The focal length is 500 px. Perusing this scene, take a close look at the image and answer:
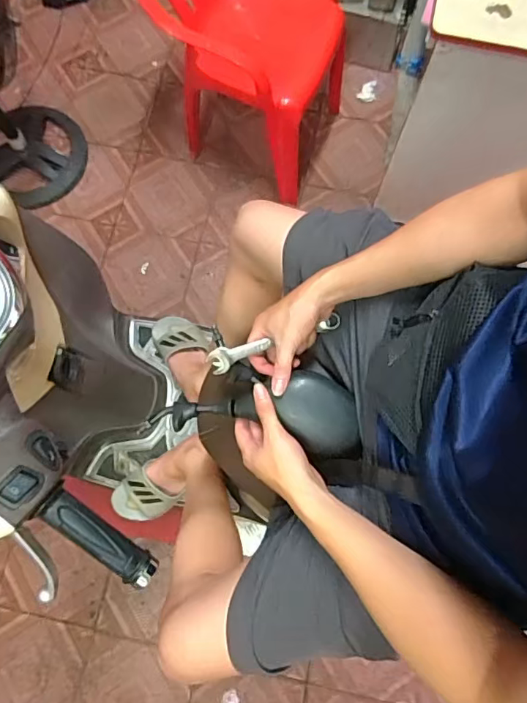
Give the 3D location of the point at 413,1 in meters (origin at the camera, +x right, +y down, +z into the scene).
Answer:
(0.505, -1.179, 1.629)

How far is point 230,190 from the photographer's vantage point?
1.711 meters

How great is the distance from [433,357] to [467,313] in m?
0.049

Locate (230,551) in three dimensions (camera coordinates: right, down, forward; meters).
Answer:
(-0.046, 0.291, 0.742)

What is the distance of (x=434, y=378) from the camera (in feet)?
1.458

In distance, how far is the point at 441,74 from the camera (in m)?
1.039

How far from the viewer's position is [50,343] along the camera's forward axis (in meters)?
0.807

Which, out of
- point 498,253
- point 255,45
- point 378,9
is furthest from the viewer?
point 378,9

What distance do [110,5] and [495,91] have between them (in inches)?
64.99

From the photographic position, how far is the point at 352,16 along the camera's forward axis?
161.1cm

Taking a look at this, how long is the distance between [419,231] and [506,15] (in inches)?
30.19

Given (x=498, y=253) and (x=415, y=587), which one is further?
(x=498, y=253)

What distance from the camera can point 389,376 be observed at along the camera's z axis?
513 millimetres

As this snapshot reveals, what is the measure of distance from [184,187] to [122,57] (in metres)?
0.645

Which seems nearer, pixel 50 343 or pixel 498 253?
pixel 498 253

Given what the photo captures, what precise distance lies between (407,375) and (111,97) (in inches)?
67.48

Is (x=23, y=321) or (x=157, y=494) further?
(x=157, y=494)

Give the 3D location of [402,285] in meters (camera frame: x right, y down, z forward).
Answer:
(0.153, -0.075, 0.541)

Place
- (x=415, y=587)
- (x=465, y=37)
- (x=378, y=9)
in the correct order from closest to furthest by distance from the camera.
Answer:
(x=415, y=587) → (x=465, y=37) → (x=378, y=9)

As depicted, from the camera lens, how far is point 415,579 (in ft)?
1.416

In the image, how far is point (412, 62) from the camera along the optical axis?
5.831ft

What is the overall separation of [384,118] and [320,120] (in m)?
0.229

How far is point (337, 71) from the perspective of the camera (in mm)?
1654
